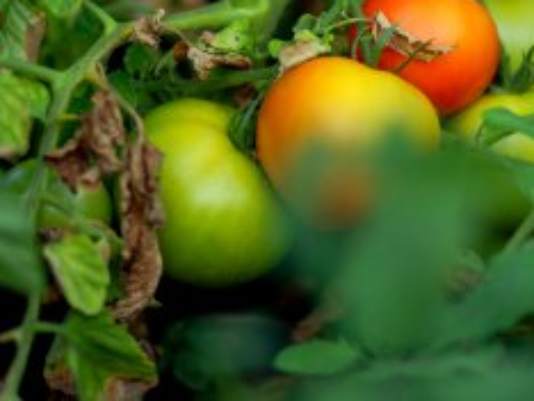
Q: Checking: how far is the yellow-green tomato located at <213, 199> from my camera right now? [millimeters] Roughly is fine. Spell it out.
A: Eight hundred sixty-three millimetres.
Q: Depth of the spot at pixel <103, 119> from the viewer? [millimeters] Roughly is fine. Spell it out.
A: Eight hundred nineteen millimetres.
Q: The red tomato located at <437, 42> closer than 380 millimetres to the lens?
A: No.
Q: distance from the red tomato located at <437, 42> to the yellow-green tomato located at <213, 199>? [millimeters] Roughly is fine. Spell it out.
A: One hundred three millimetres.
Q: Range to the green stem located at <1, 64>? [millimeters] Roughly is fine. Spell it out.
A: Eight hundred fourteen millimetres.
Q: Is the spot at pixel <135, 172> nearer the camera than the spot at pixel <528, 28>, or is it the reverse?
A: The spot at pixel <135, 172>.
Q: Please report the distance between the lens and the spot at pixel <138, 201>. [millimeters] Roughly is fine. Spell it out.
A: Eight hundred thirty-one millimetres.
